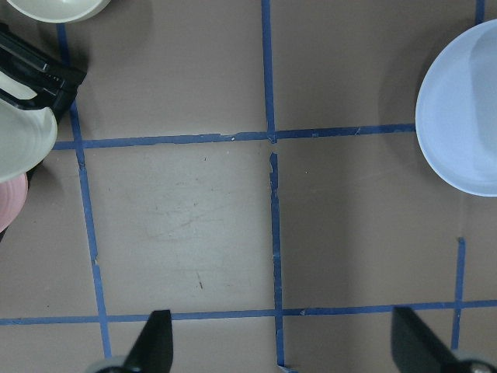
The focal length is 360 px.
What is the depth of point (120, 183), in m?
0.459
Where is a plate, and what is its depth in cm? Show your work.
Location: (456, 106)
Edges: (456, 38), (456, 187)
Size in the image = 187 - 38 = 149 px
True size ≈ 16.9 cm
Depth = focal length × true size / size in the image = 360 × 16.9 / 149 = 40.8 cm
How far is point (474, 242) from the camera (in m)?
0.467
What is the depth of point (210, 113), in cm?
43.9
